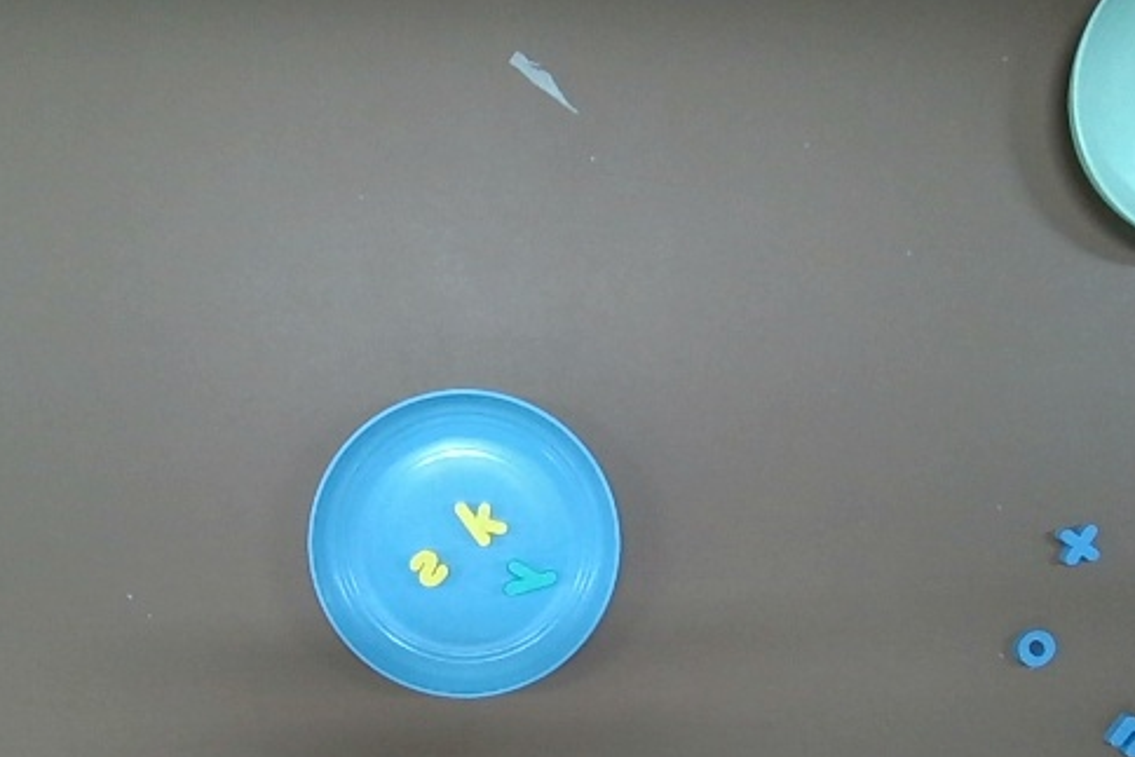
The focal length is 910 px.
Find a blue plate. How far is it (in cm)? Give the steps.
Location: (460, 526)
Endpoints: (310, 543), (617, 543)
Span in the image = 617 − 310 = 307 px
Real span ≈ 19.5 cm
Depth = focal length × real span / span in the image = 910 × 19.5 / 307 = 57.8 cm
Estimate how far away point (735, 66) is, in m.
0.575
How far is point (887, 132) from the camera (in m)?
0.579
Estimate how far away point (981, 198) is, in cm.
58.3
